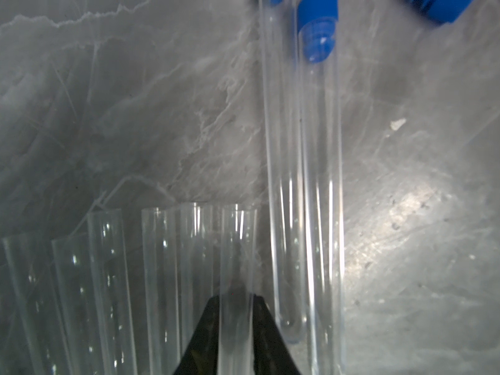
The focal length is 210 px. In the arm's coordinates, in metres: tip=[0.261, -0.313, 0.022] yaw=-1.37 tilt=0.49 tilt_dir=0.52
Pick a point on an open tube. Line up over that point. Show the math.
Open tube: at (237, 246)
Where the gripper would land: (245, 296)
Offset right in the picture ≈ -0.003 m
Offset up in the picture ≈ 0.023 m
Picture right, in the arm's axes = (cos(yaw), sin(yaw)) = (cos(-1.37), sin(-1.37)) = (0.199, -0.980)
Picture up, in the arm's axes = (-sin(yaw), cos(yaw)) = (0.980, 0.199)
Move = offset right × picture right + offset up × picture up = -0.003 × (0.199, -0.980) + 0.023 × (0.980, 0.199) = (0.022, 0.008) m
New position = tip + move = (0.261, -0.313) + (0.022, 0.008) = (0.283, -0.305) m
Length of the move = √(0.022² + 0.008²) = 0.023 m
Lined up before moving (within 0.02 m)? 0.023 ≥ 0.02, so no
